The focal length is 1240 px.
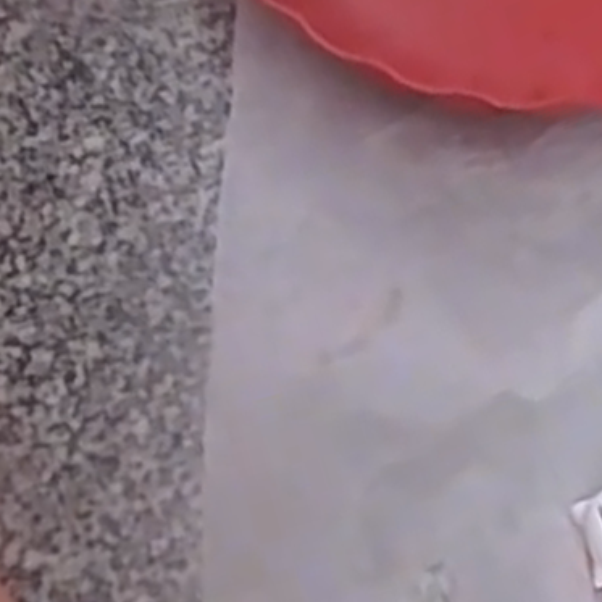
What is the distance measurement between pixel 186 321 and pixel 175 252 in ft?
0.09

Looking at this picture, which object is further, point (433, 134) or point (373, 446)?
point (433, 134)

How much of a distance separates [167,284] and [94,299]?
2.5 cm

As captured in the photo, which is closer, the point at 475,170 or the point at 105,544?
the point at 105,544

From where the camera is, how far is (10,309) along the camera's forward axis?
42.7cm

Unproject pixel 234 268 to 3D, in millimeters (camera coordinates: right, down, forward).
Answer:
(-22, -11, 427)

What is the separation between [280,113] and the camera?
17.58 inches

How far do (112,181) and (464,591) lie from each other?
185mm

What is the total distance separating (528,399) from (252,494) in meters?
0.09

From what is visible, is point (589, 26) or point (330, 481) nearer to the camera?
point (330, 481)

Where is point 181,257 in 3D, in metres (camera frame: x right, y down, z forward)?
(-0.041, -0.015, 0.432)

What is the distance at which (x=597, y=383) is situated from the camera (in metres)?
0.39

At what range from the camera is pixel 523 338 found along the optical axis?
39.9cm

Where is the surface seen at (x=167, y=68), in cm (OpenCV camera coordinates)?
(-5.0, -8.7, 46.1)

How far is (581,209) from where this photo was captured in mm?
431

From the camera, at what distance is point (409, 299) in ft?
1.36

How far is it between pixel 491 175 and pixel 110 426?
0.16m

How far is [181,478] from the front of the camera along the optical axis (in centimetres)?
40.1

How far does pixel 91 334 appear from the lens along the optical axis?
42.1cm

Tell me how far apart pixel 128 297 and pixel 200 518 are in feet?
0.26

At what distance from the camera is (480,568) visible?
1.251 ft
